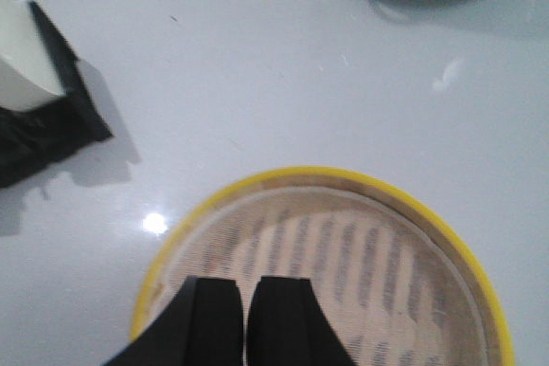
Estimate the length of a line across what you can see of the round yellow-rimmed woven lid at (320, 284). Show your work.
Physical size ≈ 21.1 cm
Endpoints: (176, 228), (512, 358)
Size in the image = √((512 - 176)² + (358 - 228)²) = 360 px
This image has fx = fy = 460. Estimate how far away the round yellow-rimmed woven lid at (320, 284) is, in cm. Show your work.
Depth = focal length × physical size / size in the image = 460 × 21.1 / 360 = 27.0 cm
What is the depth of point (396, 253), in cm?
30.1
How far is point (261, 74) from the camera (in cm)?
48.3
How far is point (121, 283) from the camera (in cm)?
42.4
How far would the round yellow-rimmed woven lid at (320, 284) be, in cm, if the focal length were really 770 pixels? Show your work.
Depth = focal length × physical size / size in the image = 770 × 21.1 / 360 = 45.1 cm
